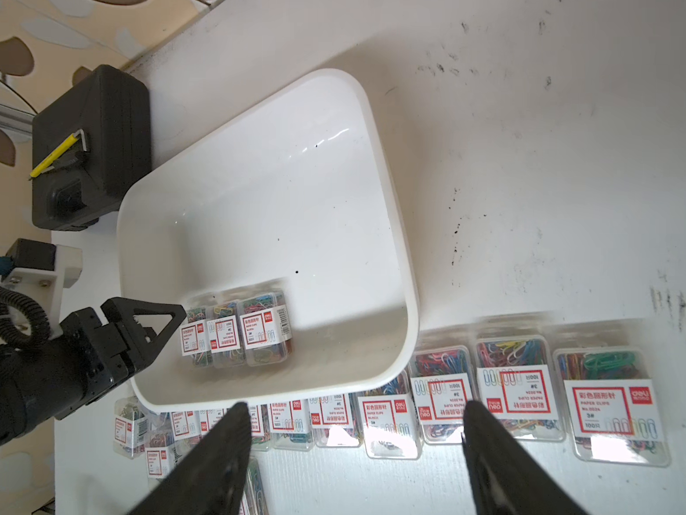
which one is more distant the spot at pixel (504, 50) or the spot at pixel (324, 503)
The spot at pixel (324, 503).
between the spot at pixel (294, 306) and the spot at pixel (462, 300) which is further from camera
The spot at pixel (294, 306).
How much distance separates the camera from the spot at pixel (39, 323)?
0.250m.
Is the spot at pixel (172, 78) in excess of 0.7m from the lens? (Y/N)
N.
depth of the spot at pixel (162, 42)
0.491m.
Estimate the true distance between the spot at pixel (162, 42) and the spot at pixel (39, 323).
0.453m.
